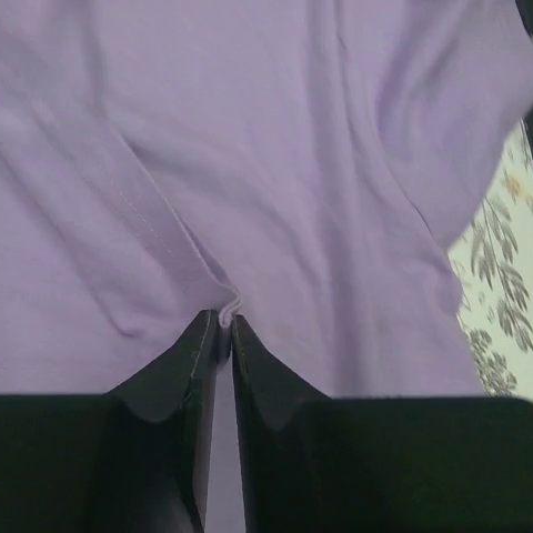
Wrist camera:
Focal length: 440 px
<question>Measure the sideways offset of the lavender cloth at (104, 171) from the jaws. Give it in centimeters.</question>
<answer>Left: 4.7 cm.</answer>
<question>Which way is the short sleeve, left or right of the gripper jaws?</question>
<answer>Right.</answer>
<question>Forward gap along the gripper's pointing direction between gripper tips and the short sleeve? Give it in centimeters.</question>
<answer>16.3 cm.</answer>
